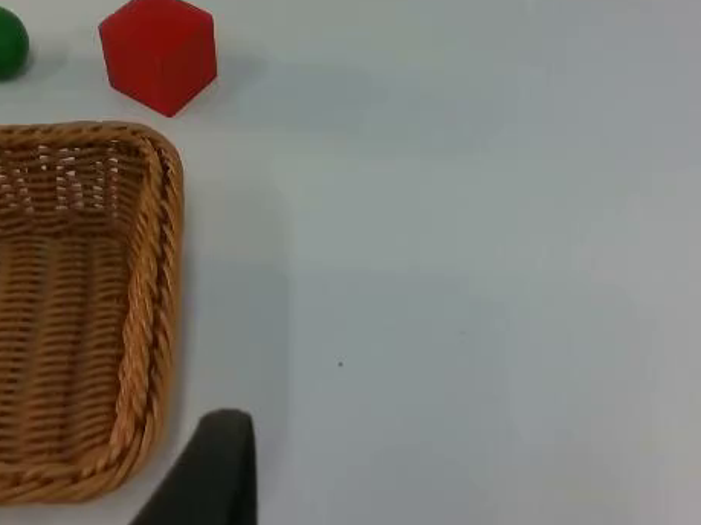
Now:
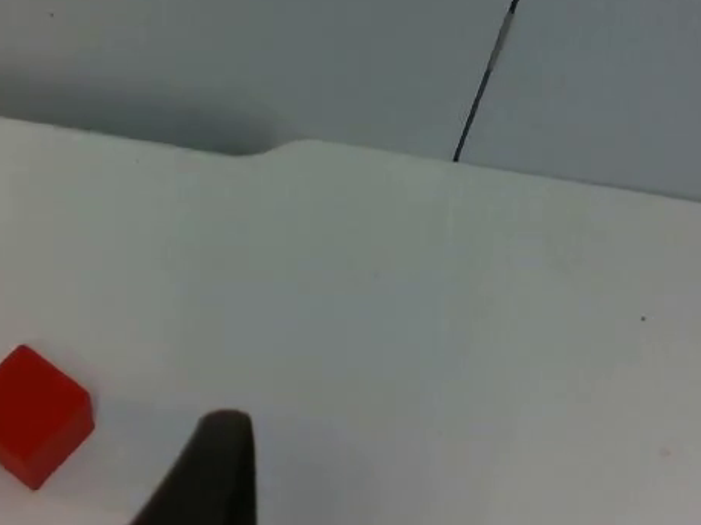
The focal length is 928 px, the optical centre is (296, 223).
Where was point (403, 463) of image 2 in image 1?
[504, 86]
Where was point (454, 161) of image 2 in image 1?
out of view
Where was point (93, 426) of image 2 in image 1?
[215, 75]
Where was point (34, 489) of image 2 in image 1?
[169, 116]
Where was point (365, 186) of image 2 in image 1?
out of view
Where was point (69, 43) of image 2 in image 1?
out of view
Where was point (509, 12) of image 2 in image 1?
out of view
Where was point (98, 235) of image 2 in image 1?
out of view
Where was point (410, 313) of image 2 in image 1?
out of view
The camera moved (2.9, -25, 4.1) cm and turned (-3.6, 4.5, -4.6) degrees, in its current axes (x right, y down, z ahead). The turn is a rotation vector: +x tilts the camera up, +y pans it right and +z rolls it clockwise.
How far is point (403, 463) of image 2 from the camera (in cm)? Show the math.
In image 1: (504, 86)
Lens distortion: small
Without the rotation = (504, 86) rotated by (3.6, -4.5, 4.6) degrees = (443, 43)
Disparity in y = 43 - 463 = -420 px
Pixels from centre = 43 - 223 = -180 px
Depth = (focal length × move down - pixels from centre × move ahead) / disparity = (928 × (-25) - (-180) × 4.1) / (-420) = (-23200 - (-738)) / (-420) = -22462 / (-420) = 53.5 cm
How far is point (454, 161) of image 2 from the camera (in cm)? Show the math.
In image 1: out of view, so can't triangulate
Depth ≈ 67.9 cm
